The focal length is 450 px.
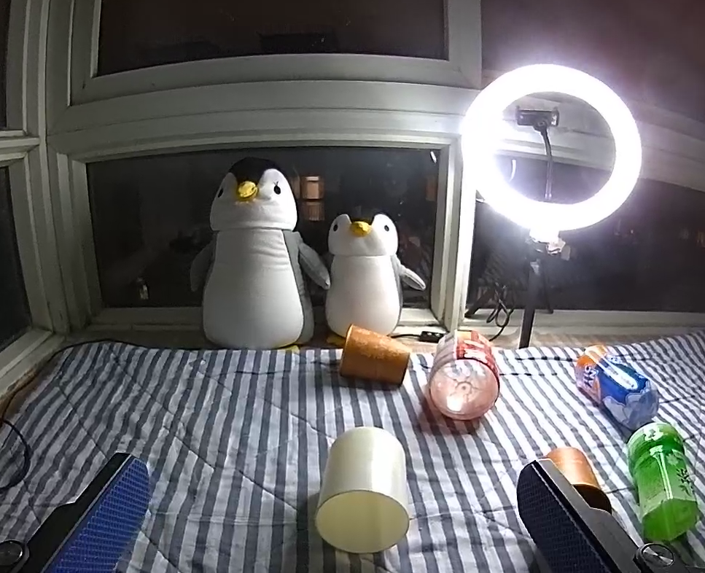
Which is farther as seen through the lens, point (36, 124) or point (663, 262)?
point (663, 262)

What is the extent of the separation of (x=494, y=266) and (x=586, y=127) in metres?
0.300

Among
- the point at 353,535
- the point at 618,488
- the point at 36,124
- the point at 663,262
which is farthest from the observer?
the point at 663,262

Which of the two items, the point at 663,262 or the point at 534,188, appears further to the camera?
the point at 663,262

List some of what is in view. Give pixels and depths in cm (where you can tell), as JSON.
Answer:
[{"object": "pink bottle", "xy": [463, 386], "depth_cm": 49.9}, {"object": "green bottle", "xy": [660, 484], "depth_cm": 31.3}, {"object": "blue bottle", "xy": [620, 386], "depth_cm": 47.9}, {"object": "cream cup", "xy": [364, 502], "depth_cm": 30.7}, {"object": "ring light", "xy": [550, 149]}, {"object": "orange cup", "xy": [372, 356], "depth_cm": 56.4}]

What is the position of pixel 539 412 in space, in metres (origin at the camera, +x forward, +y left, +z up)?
(0.520, -0.239, -0.155)

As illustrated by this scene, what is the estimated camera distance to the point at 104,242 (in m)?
0.762

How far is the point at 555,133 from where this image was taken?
0.659 metres

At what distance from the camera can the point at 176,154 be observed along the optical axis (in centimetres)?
71.8

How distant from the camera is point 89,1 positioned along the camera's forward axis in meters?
0.568

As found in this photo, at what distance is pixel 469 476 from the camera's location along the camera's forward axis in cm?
41.6

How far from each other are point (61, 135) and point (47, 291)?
285mm

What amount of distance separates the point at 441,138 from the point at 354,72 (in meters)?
0.171

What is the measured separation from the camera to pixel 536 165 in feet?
2.382

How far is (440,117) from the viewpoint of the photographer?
0.663m

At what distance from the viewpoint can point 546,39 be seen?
654 millimetres

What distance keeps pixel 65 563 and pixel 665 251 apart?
1.064 meters

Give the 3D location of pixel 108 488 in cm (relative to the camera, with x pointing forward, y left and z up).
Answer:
(8.5, 5.6, -4.6)
